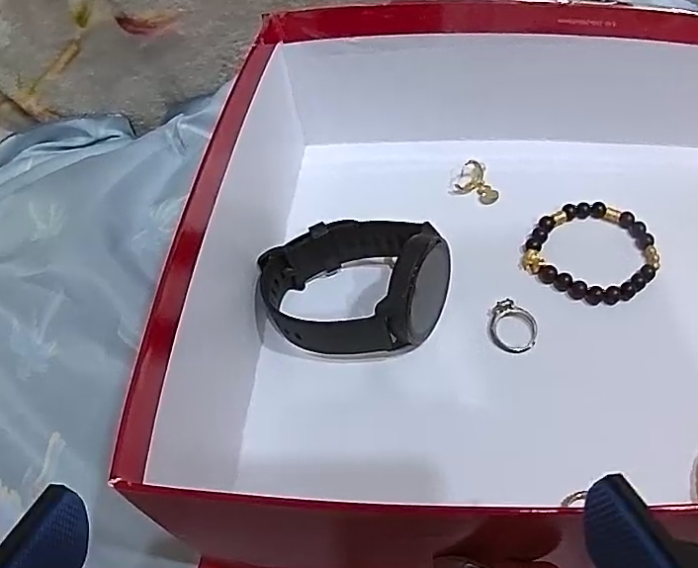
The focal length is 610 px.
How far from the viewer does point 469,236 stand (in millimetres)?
293

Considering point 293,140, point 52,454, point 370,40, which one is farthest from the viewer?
point 293,140

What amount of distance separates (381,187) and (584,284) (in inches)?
4.71

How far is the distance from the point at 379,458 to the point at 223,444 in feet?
0.197

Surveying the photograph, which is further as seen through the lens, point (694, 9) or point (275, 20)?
point (694, 9)

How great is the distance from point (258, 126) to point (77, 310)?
130 mm

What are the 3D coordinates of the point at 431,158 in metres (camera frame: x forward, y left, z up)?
(0.330, -0.046, 0.069)

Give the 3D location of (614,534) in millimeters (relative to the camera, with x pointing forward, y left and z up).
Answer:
(93, -47, -44)

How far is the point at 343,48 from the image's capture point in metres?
0.295

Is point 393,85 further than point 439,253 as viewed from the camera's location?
Yes

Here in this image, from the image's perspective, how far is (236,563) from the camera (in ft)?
0.629

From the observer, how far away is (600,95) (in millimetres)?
299

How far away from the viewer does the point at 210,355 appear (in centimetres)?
21.0

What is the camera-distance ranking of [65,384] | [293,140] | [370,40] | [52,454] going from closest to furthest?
[52,454] → [65,384] → [370,40] → [293,140]

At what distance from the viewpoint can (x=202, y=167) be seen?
212mm

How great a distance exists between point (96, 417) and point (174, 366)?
103 millimetres

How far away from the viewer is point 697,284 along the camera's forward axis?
26.0cm

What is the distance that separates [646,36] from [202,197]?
23.2 centimetres

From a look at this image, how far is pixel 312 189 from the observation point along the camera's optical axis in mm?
327

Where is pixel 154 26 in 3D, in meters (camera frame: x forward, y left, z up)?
(0.347, 0.121, 0.164)

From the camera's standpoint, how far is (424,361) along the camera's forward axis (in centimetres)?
25.4

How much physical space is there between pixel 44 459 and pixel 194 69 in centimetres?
26.0

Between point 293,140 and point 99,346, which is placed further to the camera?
point 293,140
